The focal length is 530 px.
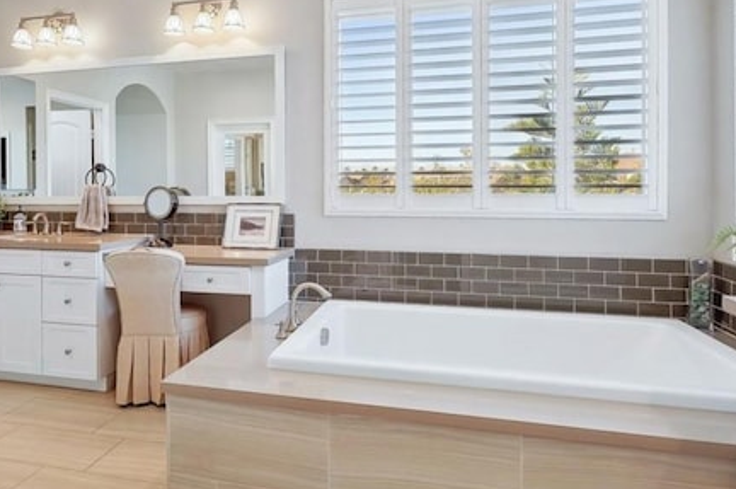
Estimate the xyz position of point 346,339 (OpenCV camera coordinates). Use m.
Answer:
(-0.13, 0.50, 2.87)

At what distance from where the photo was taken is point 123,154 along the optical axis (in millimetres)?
3356

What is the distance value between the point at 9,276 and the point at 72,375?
0.71 m

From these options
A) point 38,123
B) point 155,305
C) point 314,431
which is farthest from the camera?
point 38,123

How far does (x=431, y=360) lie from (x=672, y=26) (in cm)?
210

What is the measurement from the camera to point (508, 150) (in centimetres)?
296

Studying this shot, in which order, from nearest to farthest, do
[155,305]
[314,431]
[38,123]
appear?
[314,431], [155,305], [38,123]

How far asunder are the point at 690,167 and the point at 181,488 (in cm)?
279

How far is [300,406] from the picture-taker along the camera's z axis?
179 cm

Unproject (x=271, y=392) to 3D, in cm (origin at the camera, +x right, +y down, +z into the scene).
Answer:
(-34, 50, 182)

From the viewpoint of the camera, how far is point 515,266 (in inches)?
118

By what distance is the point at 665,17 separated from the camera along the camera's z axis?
2777 millimetres

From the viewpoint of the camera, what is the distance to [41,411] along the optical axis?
2719 mm

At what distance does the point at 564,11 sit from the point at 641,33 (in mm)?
390

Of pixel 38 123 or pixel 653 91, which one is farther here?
pixel 38 123

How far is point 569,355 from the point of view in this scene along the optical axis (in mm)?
2771

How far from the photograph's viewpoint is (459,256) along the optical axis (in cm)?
306

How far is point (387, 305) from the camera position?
2.92m

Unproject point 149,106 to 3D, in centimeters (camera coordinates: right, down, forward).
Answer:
(-146, -92, 330)

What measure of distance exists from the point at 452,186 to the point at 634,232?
37.4 inches

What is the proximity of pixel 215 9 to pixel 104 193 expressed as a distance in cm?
142

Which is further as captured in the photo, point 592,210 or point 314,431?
point 592,210

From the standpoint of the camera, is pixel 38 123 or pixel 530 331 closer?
pixel 530 331
